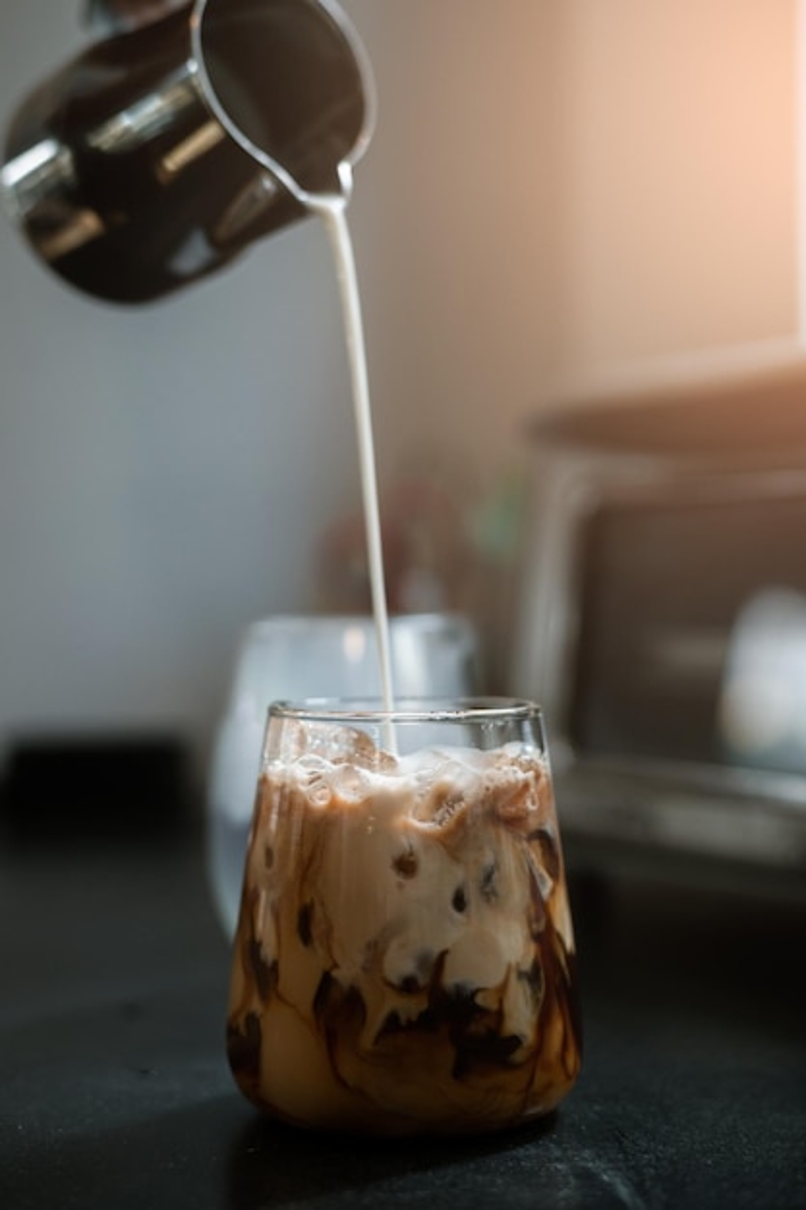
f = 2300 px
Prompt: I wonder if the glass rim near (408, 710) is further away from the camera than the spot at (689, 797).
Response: no

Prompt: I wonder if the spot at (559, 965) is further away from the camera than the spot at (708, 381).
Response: no

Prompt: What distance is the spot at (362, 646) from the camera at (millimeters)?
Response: 710 mm

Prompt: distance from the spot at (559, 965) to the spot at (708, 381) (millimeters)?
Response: 271 mm

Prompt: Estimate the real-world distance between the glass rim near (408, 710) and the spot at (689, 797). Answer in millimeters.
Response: 194 mm

